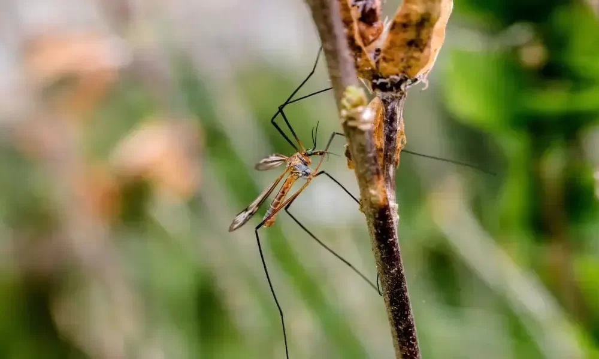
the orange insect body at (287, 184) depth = 12 centimetres
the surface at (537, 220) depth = 13 centimetres
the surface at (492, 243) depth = 15 centimetres
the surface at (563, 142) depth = 13 centimetres
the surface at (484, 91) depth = 13 centimetres
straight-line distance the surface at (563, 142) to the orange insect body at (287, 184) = 5 centimetres
